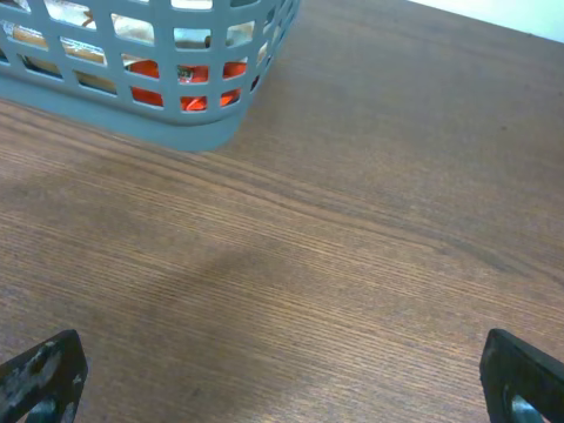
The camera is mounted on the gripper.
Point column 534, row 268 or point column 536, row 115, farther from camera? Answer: point column 536, row 115
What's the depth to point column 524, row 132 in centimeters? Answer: 37.2 centimeters
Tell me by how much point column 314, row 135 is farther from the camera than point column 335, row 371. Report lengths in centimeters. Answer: 11.5 centimeters
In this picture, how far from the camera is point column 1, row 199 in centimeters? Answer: 23.9 centimeters
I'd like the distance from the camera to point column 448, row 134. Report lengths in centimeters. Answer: 35.0 centimeters
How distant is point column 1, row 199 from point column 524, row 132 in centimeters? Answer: 44.3 centimeters
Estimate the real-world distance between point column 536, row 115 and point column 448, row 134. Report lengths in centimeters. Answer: 12.6 centimeters
